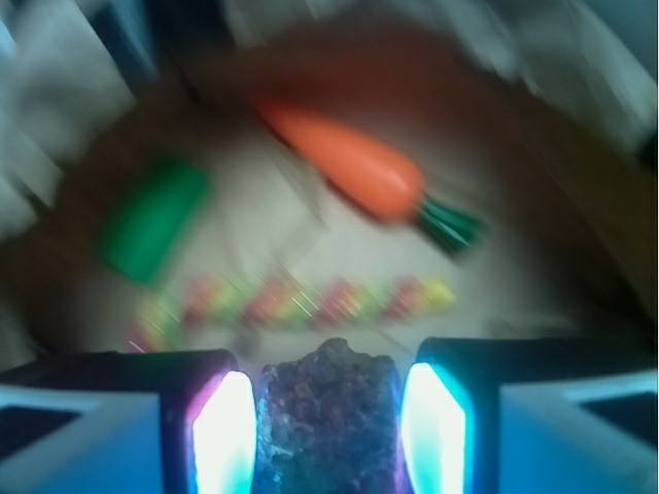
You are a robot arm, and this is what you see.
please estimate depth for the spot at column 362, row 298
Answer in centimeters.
16.7 cm
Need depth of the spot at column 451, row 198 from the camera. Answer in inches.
6.8 in
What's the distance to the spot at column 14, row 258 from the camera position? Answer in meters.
0.172 m
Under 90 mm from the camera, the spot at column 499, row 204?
No
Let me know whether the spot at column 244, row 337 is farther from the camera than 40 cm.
No
